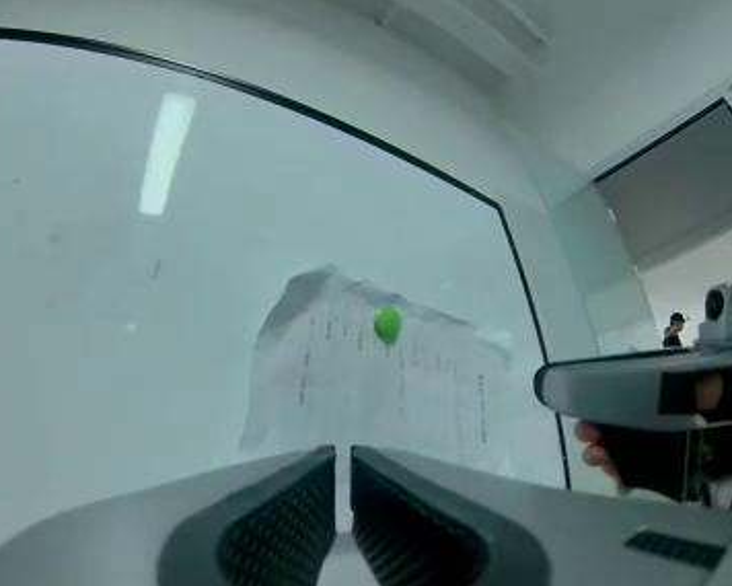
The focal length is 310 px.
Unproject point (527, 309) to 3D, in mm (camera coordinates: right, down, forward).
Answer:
(279, 28, 508)

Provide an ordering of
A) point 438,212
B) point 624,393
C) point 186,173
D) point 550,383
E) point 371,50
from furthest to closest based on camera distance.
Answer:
point 371,50 → point 438,212 → point 186,173 → point 550,383 → point 624,393

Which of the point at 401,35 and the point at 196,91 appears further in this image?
the point at 401,35

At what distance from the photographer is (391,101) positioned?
1209mm

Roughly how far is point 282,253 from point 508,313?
36.0 centimetres

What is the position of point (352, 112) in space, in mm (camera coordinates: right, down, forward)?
(-41, -644, 1009)

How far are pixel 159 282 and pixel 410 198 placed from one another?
1.052ft

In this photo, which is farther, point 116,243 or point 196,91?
point 196,91

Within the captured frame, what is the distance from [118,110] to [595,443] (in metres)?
0.435

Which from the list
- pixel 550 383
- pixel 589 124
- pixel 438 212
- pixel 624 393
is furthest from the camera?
pixel 589 124

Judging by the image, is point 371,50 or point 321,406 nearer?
point 321,406

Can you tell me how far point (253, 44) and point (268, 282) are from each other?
114.4cm

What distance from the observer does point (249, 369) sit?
201 millimetres

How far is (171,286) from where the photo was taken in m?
0.187

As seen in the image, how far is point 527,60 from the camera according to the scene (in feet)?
5.898

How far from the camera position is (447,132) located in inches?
53.22

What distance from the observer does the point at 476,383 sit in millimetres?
343

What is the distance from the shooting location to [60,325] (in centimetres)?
13.5

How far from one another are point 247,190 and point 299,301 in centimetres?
11.0

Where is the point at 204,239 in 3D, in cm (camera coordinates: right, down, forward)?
(-12.1, -4.0, 21.3)

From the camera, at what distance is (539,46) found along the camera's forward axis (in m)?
1.731

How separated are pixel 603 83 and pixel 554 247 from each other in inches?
59.39

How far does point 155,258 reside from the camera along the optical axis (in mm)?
186
